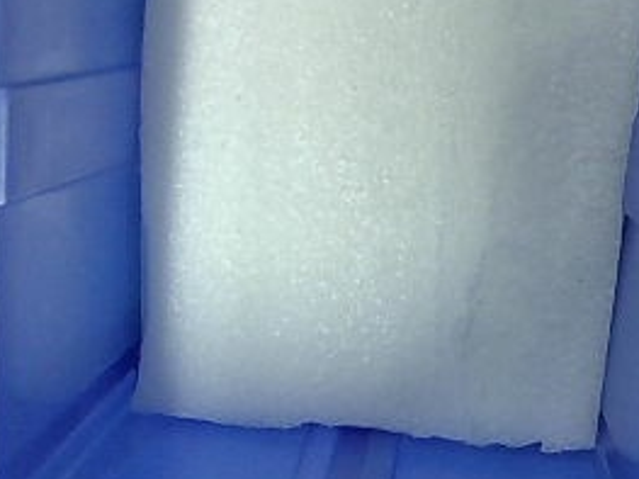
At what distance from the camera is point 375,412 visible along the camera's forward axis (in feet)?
1.316

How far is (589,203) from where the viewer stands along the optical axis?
0.380 meters

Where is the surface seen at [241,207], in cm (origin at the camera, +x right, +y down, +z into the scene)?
(-2.7, -1.1, 39.3)

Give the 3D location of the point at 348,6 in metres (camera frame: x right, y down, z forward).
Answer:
(0.010, -0.078, 0.377)

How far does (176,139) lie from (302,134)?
4.4cm

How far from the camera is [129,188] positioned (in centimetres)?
39.0

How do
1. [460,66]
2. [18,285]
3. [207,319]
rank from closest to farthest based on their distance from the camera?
1. [18,285]
2. [460,66]
3. [207,319]

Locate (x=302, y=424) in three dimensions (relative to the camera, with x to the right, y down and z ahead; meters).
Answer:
(-0.006, 0.067, 0.406)

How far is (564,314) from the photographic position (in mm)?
388

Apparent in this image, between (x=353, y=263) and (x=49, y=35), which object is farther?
(x=353, y=263)

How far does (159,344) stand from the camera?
40.5cm

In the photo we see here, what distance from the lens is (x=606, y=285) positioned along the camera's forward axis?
1.260 ft

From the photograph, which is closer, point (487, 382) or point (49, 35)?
point (49, 35)

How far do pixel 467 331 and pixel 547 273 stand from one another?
1.36 inches

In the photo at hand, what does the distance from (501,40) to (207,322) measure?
14.1 cm

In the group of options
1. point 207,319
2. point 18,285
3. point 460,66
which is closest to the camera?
point 18,285

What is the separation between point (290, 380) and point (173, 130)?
9.7 centimetres

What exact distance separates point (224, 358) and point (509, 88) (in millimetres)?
137

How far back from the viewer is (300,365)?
0.401 metres

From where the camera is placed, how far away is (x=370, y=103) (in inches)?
15.04

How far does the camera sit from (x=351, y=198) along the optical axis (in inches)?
15.30

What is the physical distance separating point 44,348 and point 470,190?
149mm
